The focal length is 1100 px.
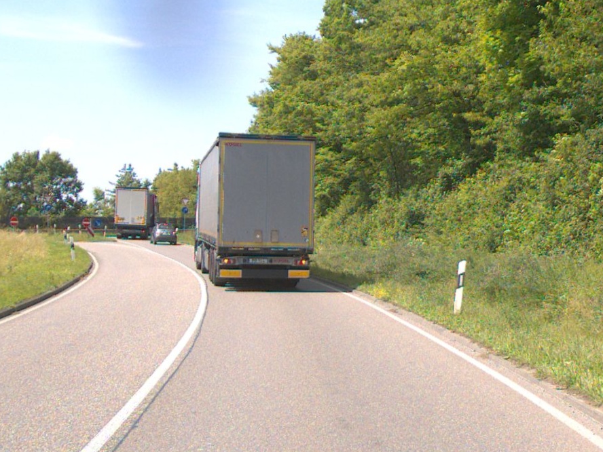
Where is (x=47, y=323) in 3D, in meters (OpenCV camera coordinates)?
(-4.36, 1.60, 19.21)

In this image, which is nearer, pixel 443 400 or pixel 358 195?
pixel 443 400

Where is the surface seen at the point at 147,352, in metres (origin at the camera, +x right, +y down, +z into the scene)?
(-2.00, 1.57, 14.38)

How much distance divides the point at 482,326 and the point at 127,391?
674 centimetres

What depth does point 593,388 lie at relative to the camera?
32.6 feet

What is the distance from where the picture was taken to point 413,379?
464 inches

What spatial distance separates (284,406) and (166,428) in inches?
55.7

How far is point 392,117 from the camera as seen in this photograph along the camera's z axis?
3940cm

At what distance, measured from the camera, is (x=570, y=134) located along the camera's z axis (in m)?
27.3

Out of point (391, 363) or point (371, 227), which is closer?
point (391, 363)

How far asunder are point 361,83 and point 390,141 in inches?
148

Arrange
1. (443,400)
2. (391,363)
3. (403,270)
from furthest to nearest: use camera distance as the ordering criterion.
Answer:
(403,270)
(391,363)
(443,400)

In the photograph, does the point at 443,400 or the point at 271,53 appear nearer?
the point at 443,400

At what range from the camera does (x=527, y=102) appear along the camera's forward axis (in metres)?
28.6

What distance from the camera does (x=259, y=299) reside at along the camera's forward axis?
82.2ft

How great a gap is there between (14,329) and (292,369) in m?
7.40

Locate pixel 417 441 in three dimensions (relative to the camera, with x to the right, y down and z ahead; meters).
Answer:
(0.87, 1.55, 8.19)

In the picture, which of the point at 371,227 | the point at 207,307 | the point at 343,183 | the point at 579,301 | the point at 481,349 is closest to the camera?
the point at 481,349

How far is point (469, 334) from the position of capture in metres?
16.0

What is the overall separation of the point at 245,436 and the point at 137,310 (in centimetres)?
1405

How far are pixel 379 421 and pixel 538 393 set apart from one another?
231 cm

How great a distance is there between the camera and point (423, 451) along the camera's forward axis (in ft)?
25.3

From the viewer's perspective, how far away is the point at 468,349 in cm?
1482
